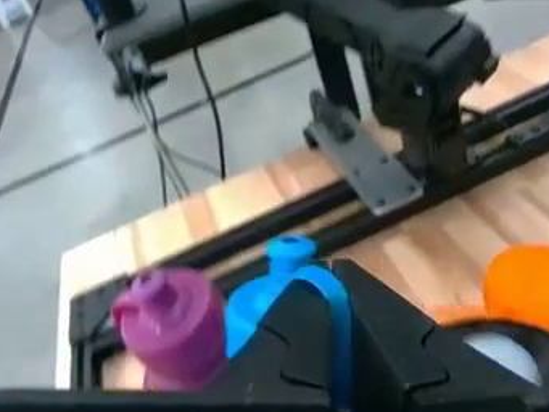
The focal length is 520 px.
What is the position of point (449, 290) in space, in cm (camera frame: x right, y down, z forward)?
(14.0, 6.7, 41.5)

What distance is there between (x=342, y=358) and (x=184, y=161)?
7.703 feet

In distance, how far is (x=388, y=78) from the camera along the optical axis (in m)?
0.422

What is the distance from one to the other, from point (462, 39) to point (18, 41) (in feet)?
17.420

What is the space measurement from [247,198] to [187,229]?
7.4cm

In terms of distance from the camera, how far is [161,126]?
2.720m

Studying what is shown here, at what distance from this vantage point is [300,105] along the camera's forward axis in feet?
8.068

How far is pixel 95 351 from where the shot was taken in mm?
466

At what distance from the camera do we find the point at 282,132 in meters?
2.328

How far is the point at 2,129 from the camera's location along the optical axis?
3.319 m

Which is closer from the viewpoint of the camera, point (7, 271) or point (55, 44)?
point (7, 271)

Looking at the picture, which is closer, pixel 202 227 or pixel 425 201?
pixel 425 201

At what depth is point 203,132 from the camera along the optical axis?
8.303 feet

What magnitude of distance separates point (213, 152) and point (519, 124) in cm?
193.1

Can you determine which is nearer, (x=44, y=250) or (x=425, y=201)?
(x=425, y=201)

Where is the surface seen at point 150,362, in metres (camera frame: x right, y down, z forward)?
(-0.055, 0.070, 0.235)

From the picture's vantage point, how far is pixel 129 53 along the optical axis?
2.374 ft

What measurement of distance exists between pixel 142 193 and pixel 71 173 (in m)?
0.563

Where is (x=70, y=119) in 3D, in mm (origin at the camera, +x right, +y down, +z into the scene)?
(-1224, -518, 3126)

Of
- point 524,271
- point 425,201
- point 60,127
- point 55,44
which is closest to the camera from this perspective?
point 524,271

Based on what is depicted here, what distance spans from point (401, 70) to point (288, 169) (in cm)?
22.0

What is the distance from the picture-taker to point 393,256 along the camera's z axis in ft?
1.503

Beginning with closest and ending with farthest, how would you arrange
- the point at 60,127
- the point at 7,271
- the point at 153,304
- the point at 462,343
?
1. the point at 462,343
2. the point at 153,304
3. the point at 7,271
4. the point at 60,127
